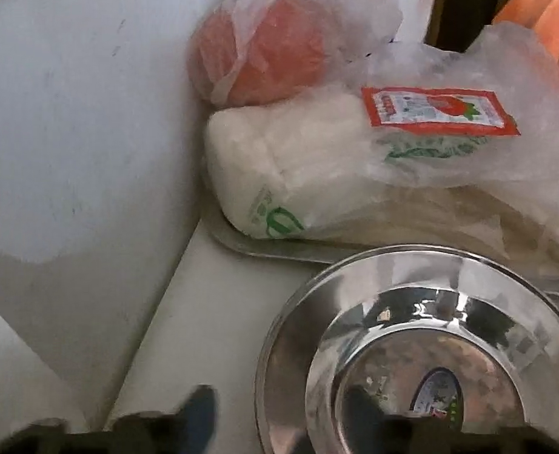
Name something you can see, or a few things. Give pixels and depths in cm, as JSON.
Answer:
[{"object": "shiny steel plate", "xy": [428, 379], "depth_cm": 19.3}, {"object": "white wall", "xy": [3, 142], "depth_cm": 11.1}]

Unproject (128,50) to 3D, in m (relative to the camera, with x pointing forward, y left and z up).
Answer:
(0.166, 0.060, 0.073)

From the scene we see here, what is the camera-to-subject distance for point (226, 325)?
8.32 inches

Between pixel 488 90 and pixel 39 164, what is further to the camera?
pixel 488 90

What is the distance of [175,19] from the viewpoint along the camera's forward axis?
0.648 feet

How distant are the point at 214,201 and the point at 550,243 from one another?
0.189 m

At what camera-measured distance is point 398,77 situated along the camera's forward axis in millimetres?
238

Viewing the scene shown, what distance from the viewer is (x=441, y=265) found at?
211 millimetres

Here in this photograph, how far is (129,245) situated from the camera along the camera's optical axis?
19.3 cm

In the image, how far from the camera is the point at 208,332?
20.8 cm

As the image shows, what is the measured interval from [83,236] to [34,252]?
2.8cm

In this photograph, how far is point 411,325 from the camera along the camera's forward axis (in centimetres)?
20.7

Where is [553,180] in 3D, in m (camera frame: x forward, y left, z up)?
(0.211, -0.145, 0.029)

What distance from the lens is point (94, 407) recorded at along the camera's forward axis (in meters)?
0.165

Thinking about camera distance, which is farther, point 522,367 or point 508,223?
point 508,223

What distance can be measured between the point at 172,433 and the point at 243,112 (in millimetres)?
170

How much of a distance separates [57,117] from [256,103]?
113mm

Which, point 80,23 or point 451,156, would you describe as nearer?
point 80,23
